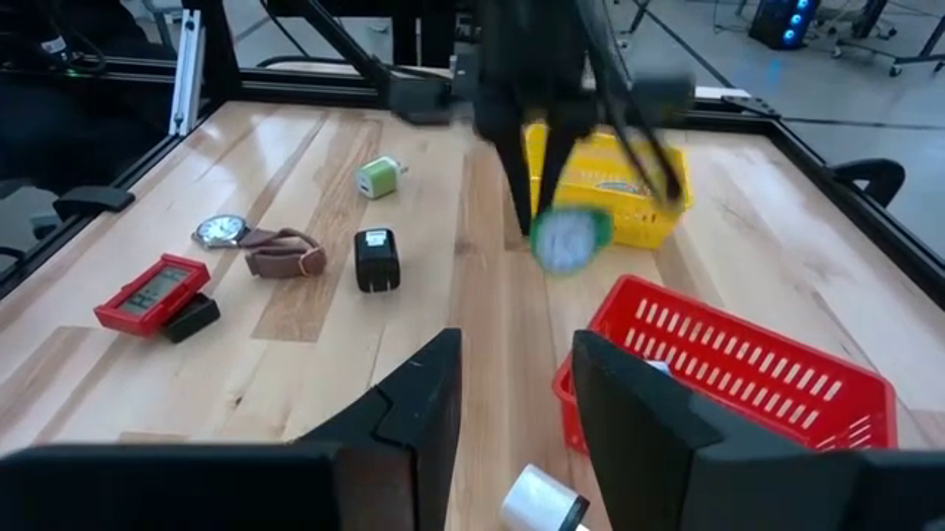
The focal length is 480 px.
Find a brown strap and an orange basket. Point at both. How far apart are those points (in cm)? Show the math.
Brown strap: at (276, 260), depth ~ 36.2 cm
Orange basket: at (808, 396), depth ~ 27.4 cm
Offset across the image ~ 35.1 cm
Depth offset = 36.2 - 27.4 = 8.8 cm
Straight-line distance = sqrt(offset across the image**2 + depth offset**2) = sqrt(35.1**2 + 8.8**2) = 36.2 cm
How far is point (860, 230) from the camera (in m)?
0.473
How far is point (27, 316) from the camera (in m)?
0.331
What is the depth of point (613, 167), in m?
0.483
